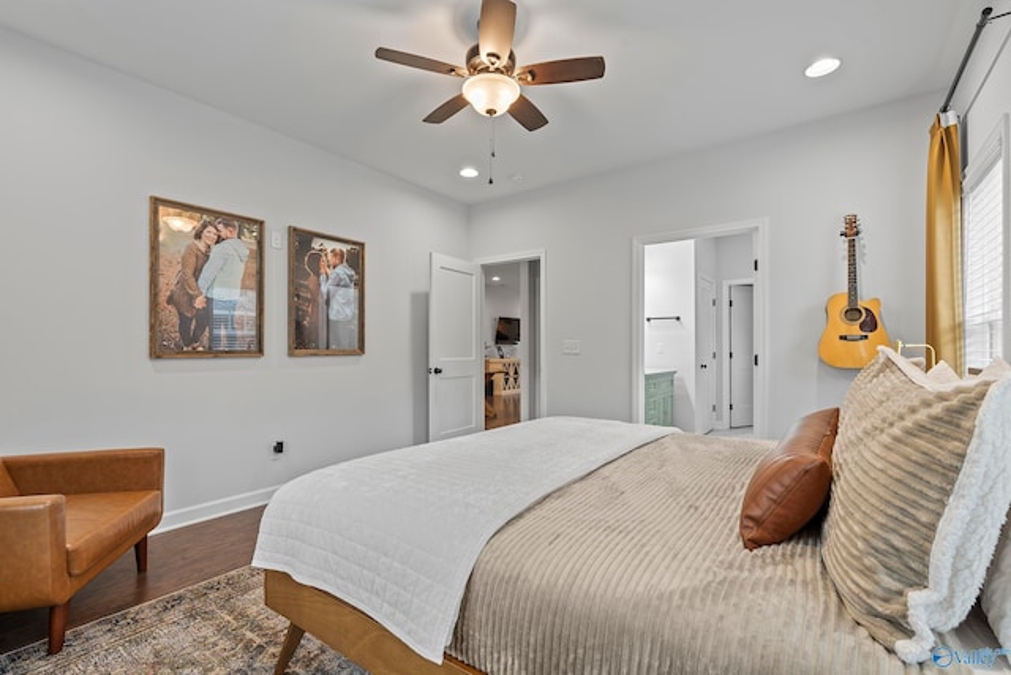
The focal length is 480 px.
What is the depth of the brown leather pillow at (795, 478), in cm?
107.0
